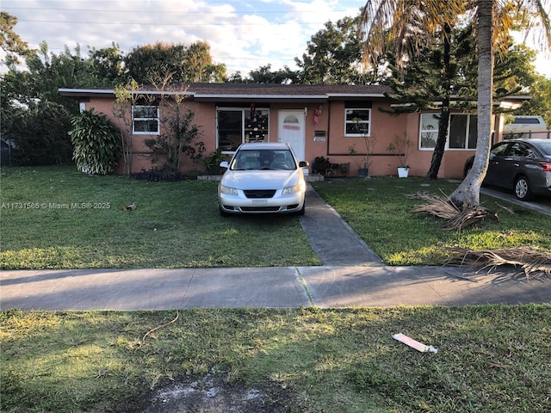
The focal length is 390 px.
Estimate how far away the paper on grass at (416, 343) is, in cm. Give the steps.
Edges: (392, 335), (437, 353)
Real size ≈ 41.5 cm
Size in pixels = sqrt((437 - 392)^2 + (353 - 335)^2) = 48 px
Depth = focal length * real size / size in pixels = 390 * 41.5 / 48 = 337.2 cm
